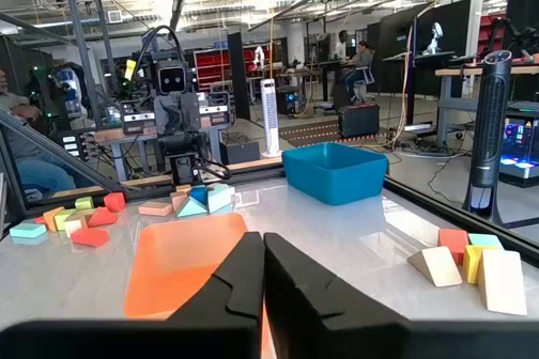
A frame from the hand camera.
Before approaching the tan block seen at 431,261, how far must I move horizontally and vertically to be lined up?

Right: 21.5 centimeters, down: 14.5 centimeters.

find the forward offset of the tan block seen at 431,261 from the fingertips along the tool axis

23.0 centimeters.

